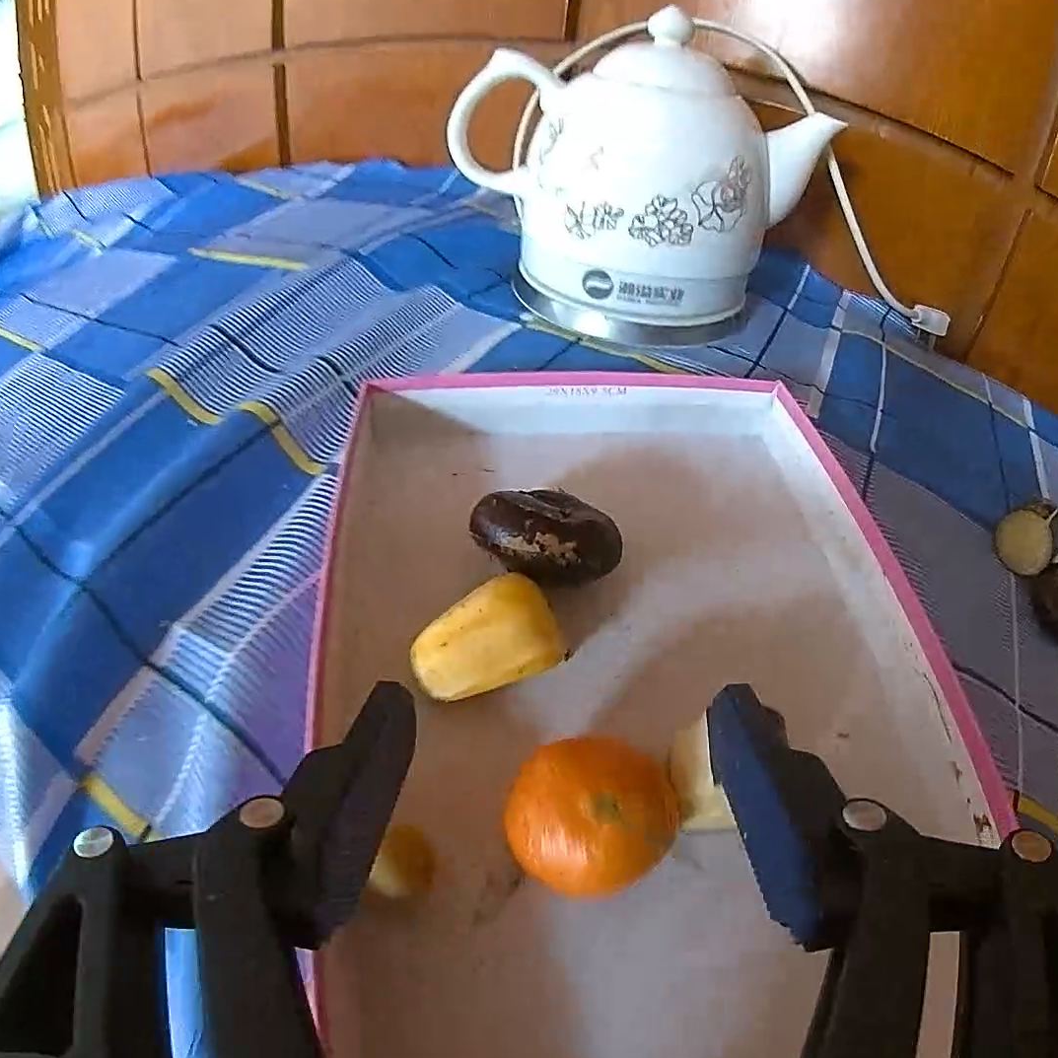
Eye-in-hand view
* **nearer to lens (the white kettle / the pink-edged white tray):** the pink-edged white tray
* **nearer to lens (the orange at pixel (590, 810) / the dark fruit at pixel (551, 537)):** the orange
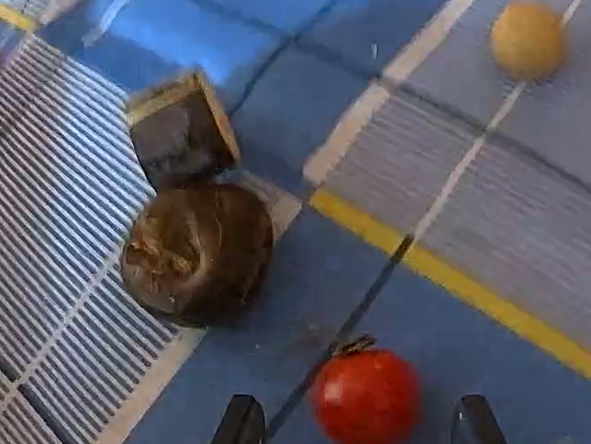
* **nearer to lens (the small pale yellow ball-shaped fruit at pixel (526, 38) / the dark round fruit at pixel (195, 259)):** the dark round fruit
